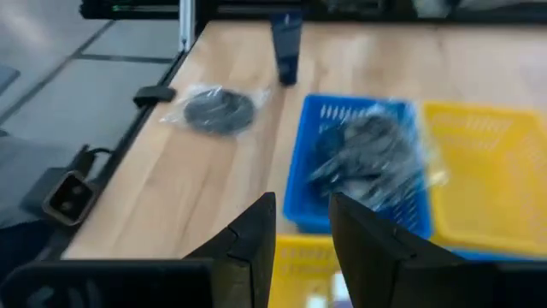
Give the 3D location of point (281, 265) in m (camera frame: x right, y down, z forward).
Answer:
(0.006, 0.091, 0.226)

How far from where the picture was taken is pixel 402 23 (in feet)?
1.635

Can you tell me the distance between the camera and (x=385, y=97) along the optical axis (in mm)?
381

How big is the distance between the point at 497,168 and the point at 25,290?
1.238 ft

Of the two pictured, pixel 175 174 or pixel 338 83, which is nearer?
pixel 175 174

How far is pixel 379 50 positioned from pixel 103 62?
2167 millimetres

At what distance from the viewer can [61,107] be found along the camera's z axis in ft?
5.599

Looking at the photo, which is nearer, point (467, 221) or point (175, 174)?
point (467, 221)

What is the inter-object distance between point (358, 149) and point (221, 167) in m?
0.160

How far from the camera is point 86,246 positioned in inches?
10.71

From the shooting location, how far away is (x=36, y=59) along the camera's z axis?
2083 mm

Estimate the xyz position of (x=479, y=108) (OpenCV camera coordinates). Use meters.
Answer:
(0.210, -0.047, 0.280)

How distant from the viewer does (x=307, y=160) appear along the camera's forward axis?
0.276m

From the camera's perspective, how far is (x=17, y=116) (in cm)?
166.8

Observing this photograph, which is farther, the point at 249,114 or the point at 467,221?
the point at 249,114

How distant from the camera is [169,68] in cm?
45.6

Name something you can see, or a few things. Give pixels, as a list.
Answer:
- bagged mesh puff [218, 109]

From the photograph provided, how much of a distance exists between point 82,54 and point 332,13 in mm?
2284
